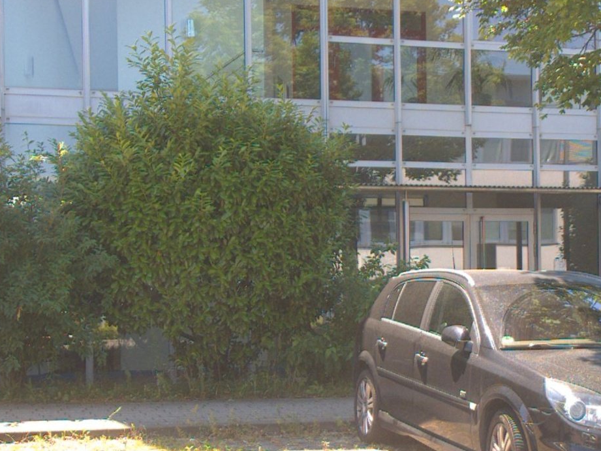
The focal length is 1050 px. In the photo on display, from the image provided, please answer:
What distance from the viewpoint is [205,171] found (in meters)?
11.8

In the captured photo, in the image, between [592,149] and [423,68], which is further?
[423,68]

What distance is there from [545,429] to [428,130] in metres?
11.1

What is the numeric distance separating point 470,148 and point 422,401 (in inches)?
381

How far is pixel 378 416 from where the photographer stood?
8.99 metres

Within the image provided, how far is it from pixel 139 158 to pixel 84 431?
3.29 m

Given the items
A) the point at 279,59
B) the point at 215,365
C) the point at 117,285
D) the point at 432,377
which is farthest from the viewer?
the point at 279,59

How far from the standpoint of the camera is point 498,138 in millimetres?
17120

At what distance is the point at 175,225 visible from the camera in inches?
450

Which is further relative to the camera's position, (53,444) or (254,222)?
(254,222)

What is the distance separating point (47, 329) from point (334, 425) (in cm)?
331

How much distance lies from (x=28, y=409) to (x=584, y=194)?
891cm

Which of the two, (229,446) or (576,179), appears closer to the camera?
(229,446)

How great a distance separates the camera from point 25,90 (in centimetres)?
1529

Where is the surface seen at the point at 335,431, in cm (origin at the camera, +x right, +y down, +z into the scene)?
(33, 184, 982)

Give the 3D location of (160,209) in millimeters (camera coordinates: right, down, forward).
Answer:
(-1502, -155, 11394)

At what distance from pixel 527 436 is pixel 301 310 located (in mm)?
6449

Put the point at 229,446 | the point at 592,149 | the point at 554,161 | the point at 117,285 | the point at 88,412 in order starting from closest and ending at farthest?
1. the point at 229,446
2. the point at 88,412
3. the point at 117,285
4. the point at 592,149
5. the point at 554,161

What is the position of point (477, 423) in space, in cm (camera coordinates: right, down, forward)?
(119, 126, 699)

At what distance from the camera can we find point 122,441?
929 cm

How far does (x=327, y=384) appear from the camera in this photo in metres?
13.1

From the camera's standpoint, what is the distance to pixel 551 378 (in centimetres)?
622

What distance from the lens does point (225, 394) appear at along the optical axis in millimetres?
11630
